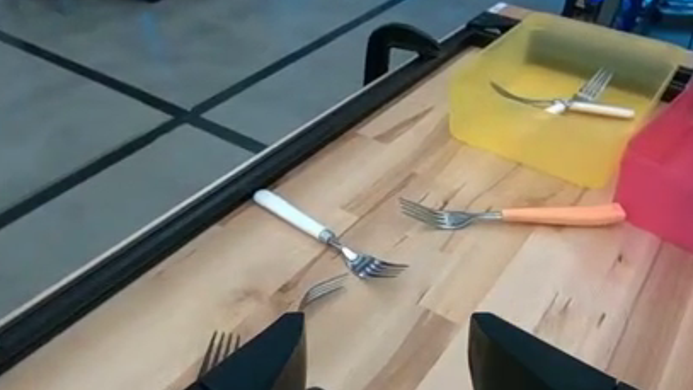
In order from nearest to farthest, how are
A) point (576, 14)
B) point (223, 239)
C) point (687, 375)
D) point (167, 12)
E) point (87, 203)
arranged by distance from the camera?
1. point (687, 375)
2. point (223, 239)
3. point (87, 203)
4. point (576, 14)
5. point (167, 12)

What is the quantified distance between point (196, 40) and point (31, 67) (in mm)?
757

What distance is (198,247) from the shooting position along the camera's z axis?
0.46m

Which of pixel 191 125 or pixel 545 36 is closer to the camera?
pixel 545 36

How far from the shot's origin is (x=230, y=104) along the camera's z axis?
2.28 m

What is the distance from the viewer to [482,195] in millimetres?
526

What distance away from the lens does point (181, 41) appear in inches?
107.89

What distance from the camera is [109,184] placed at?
1840mm

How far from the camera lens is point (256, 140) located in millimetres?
2076

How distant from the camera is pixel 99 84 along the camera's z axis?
240.0 centimetres

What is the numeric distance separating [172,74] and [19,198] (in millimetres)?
937

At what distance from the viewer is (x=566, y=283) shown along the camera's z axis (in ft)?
1.43

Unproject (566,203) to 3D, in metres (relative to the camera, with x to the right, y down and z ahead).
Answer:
(0.206, 0.009, 0.520)

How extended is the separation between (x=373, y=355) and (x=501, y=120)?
0.29m

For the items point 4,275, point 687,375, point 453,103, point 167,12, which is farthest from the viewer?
point 167,12

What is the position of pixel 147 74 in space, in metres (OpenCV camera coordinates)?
(-0.887, -0.533, 2.479)

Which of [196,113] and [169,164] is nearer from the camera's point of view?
[169,164]

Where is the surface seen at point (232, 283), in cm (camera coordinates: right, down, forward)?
(-8.9, 6.9, 42.5)

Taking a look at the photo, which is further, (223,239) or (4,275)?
(4,275)

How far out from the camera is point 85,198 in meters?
1.79

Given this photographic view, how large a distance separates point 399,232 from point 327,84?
6.627 feet

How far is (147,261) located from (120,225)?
4.469 ft

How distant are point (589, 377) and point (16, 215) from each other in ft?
6.44
